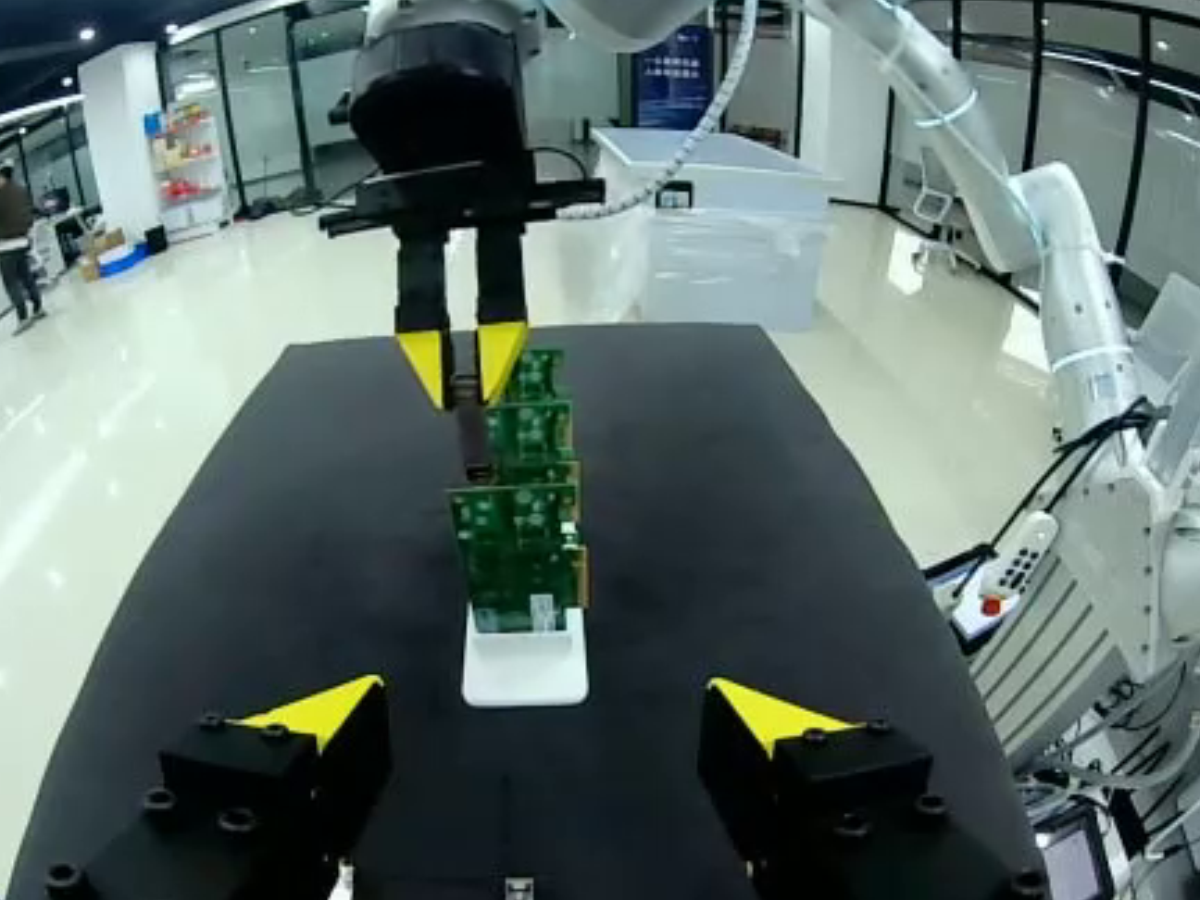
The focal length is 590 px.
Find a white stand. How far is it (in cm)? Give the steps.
Location: (509, 668)
Edge pixels: (464, 660), (583, 657)
Span in pixels = √((583 - 464)² + (660 - 657)²) = 119 px
Actual span ≈ 7.9 cm
Distance from the camera = focal length × actual span / span in pixels = 590 × 7.9 / 119 = 39.2 cm
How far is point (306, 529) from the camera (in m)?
0.481
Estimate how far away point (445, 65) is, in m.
0.177
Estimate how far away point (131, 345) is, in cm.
284.0
